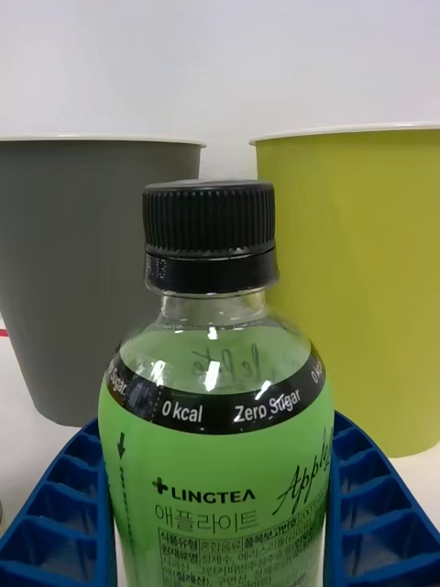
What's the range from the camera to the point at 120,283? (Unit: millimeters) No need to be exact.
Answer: 252 mm
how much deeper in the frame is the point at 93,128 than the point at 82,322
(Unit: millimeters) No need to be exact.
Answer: 132 mm
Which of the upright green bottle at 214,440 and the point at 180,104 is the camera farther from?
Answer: The point at 180,104
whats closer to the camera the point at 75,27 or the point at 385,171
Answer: The point at 385,171
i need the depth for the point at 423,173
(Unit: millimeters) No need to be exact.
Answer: 186 mm
